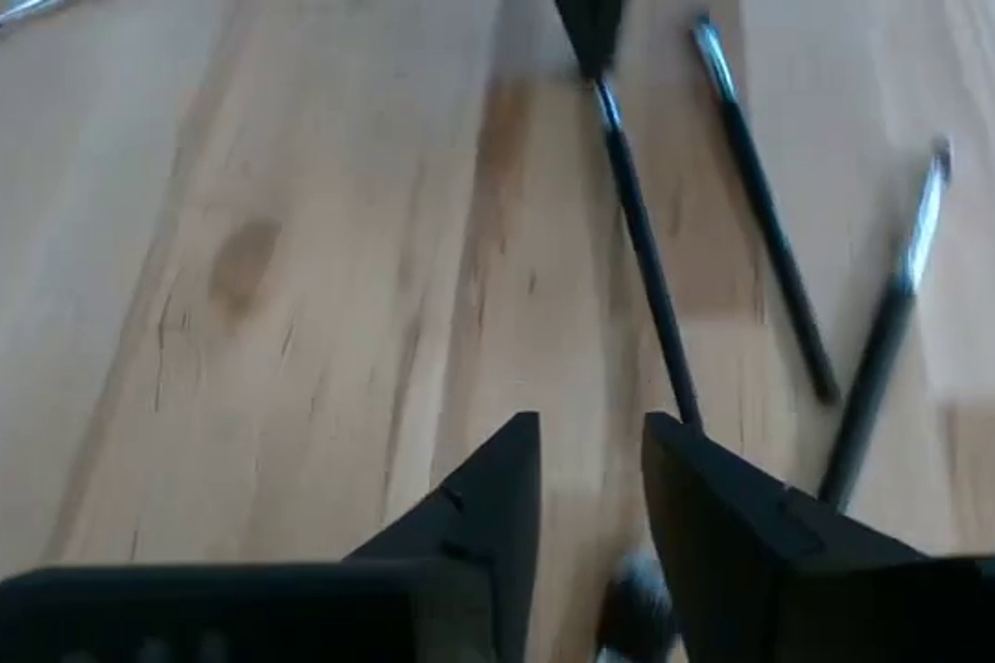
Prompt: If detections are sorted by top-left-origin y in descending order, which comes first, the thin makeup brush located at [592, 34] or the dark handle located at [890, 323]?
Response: the dark handle

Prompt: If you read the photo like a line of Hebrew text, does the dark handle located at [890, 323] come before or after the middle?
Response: before

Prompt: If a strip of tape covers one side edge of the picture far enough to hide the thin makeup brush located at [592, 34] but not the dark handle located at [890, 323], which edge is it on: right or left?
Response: left

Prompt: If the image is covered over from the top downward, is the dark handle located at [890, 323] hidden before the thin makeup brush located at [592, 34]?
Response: no

